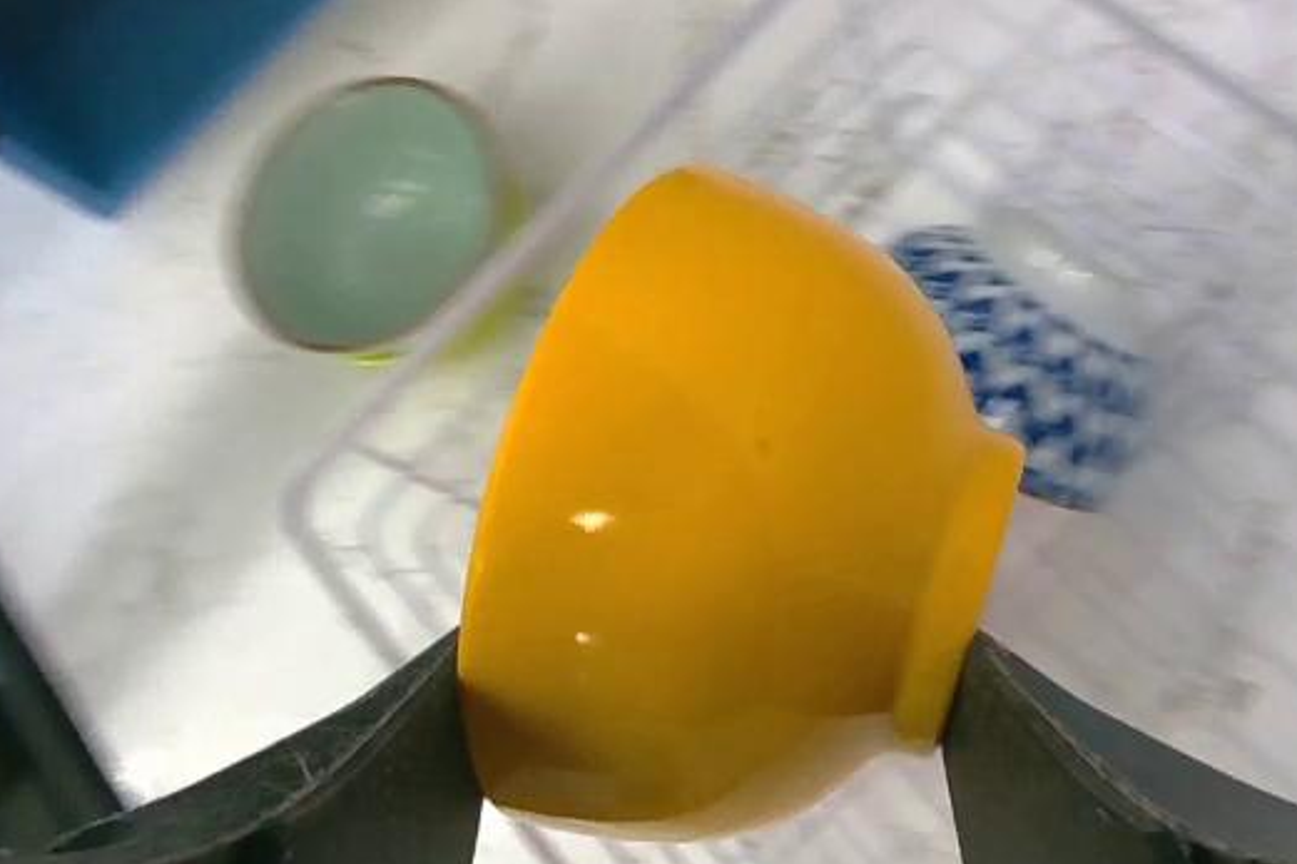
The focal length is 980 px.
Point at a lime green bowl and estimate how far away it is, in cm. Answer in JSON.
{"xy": [377, 202], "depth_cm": 43.0}
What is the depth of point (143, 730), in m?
0.462
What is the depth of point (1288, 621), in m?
0.348
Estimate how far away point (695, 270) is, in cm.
12.4
